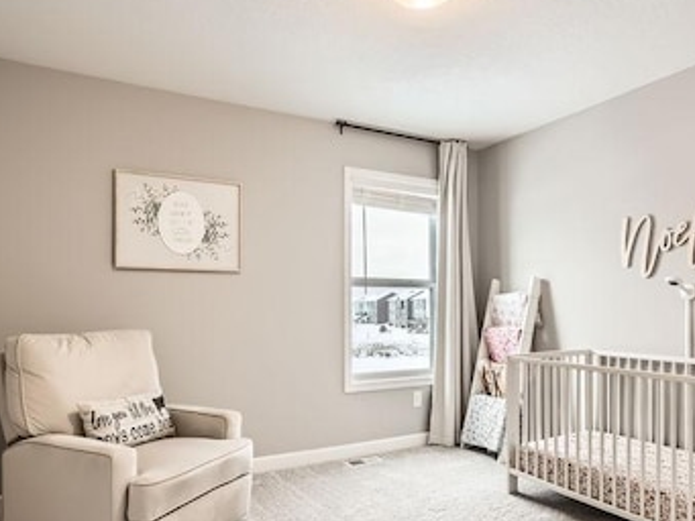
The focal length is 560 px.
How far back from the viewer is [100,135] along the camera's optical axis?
328cm

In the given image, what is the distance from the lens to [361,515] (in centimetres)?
270

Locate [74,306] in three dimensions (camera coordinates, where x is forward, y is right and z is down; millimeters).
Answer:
(3147, -1447, 260)

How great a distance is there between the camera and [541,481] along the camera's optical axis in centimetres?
276

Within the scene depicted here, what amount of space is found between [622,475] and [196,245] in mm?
2590

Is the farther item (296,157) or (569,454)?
(296,157)

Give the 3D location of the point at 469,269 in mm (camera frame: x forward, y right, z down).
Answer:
(4182, 932, 79)

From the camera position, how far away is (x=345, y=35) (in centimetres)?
270

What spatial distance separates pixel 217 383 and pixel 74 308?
88 centimetres

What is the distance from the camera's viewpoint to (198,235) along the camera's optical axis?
136 inches

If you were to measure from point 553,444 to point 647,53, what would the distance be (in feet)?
6.62

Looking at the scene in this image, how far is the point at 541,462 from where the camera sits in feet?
9.10

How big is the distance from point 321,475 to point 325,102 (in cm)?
227

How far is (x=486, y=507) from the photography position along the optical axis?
9.02 feet

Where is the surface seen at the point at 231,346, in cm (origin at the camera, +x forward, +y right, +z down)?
(350, -70, 54)

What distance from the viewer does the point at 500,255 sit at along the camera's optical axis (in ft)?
13.8

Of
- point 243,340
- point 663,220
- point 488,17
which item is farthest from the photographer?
point 243,340

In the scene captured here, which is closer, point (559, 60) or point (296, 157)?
point (559, 60)

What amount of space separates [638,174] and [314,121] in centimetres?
205

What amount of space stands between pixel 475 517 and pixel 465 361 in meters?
1.60

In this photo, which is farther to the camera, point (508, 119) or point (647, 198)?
point (508, 119)

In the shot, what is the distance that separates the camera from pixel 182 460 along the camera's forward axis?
233 centimetres

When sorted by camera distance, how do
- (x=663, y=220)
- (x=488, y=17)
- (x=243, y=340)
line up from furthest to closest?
(x=243, y=340), (x=663, y=220), (x=488, y=17)
